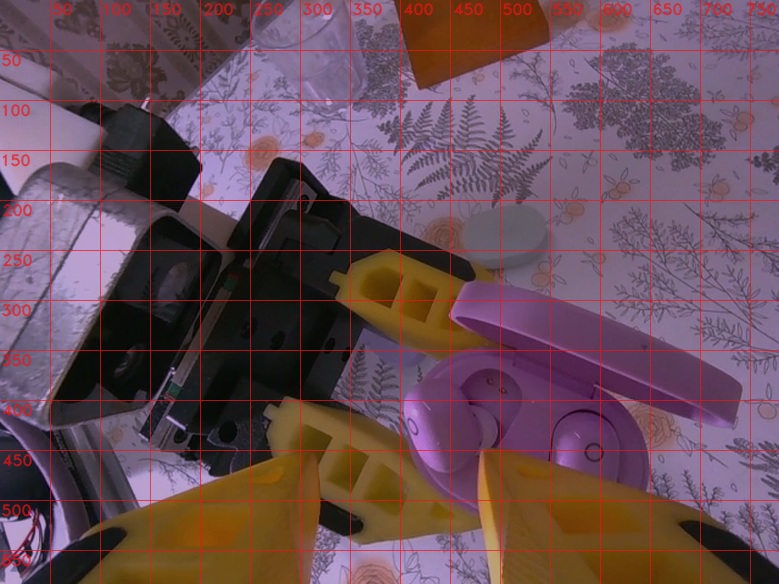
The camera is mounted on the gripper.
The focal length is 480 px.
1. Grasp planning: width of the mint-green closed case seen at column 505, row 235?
2 inches
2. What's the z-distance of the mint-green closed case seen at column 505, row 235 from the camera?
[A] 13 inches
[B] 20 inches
[A] 13 inches
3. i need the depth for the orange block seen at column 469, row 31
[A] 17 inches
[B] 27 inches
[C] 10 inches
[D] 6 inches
[A] 17 inches
